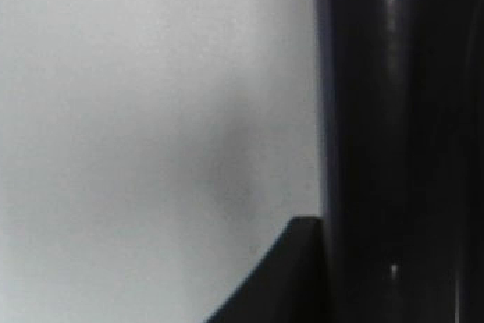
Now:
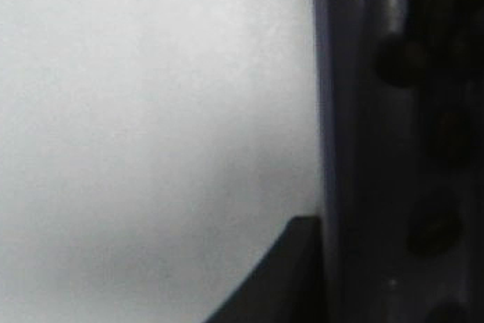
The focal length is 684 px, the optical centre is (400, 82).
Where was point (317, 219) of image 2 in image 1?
on the gripper
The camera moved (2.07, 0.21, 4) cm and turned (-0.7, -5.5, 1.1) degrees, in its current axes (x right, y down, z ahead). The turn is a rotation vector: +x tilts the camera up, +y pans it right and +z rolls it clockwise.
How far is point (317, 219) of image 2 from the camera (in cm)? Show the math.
Same point in image 1: it moves with the camera, so can't triangulate
Depth ~ 11.4 cm
